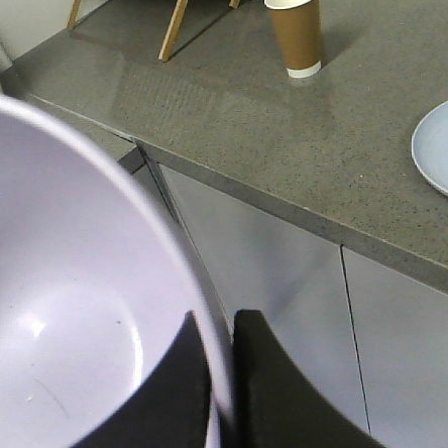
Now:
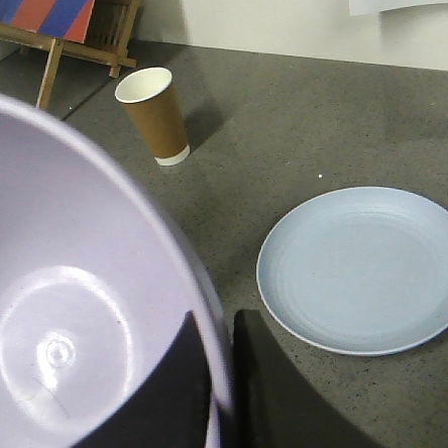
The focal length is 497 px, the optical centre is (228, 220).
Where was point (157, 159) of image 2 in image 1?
[290, 72]
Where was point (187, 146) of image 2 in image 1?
[319, 60]
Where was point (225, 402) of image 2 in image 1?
moved
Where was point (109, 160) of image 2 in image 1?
moved
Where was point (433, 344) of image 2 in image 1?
out of view
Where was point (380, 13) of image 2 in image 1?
out of view
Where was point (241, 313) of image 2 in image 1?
on the gripper
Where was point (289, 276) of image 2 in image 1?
[438, 159]
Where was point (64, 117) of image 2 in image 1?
[189, 40]
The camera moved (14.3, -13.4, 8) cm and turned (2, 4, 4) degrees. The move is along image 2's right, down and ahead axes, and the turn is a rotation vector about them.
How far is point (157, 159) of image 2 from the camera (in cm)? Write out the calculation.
Match in image 1: (290, 72)
Lens distortion: small
With the camera's turn undone = (290, 72) rotated by (-2, -4, -4) degrees = (245, 89)
Parallax in x = 245 - 157 = 88 px
Pixels from centre = 245 - 228 = 17 px
Depth = (focal length × move right - pixels from centre × move ahead) / parallax = (497 × 14.3 - 17 × 8) / 88 = (7107.1 - 136) / 88 = 6971.1 / 88 = 79.2 cm
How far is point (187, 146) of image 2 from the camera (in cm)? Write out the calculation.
Match in image 1: (319, 60)
Lens distortion: small
With the camera's turn undone = (319, 60) rotated by (-2, -4, -4) degrees = (272, 76)
Parallax in x = 272 - 187 = 85 px
Pixels from centre = 272 - 228 = 44 px
Depth = (focal length × move right - pixels from centre × move ahead) / parallax = (497 × 14.3 - 44 × 8) / 85 = (7107.1 - 352) / 85 = 6755.1 / 85 = 79.5 cm
